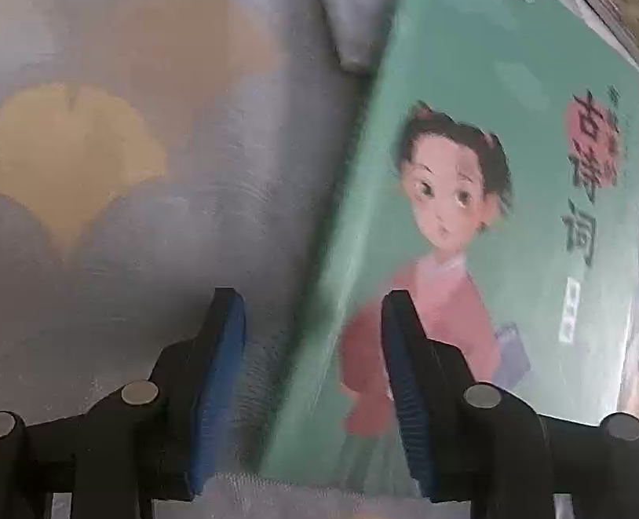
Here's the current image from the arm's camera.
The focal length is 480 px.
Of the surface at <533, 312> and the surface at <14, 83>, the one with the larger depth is the surface at <533, 312>.
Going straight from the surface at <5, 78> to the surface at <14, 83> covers 4 mm.
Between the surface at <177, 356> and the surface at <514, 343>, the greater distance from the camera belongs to the surface at <514, 343>.
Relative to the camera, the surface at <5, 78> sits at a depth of 113 mm.
